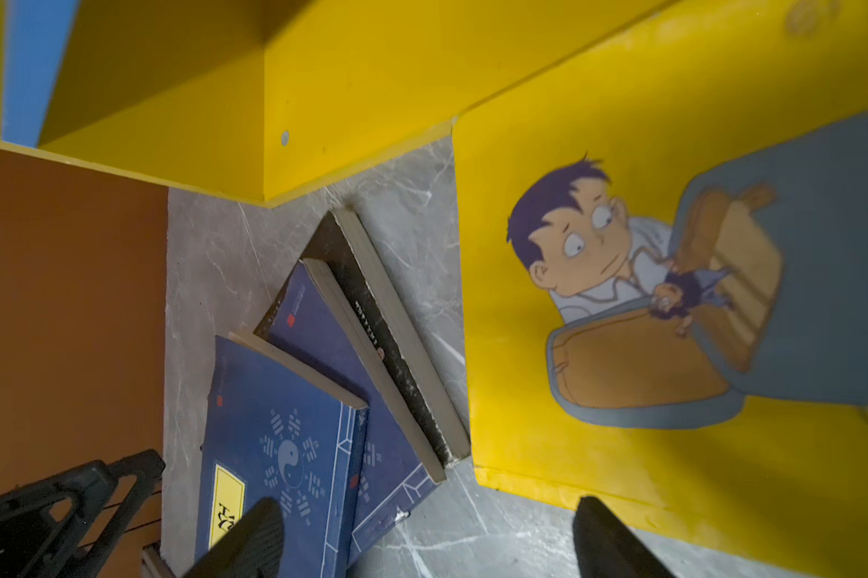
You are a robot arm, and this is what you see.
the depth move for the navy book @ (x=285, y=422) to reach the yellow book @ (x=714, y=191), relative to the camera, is closer
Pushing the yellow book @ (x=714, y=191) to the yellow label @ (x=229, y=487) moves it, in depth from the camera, farther
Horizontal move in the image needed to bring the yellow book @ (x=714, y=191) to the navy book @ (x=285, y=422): left.
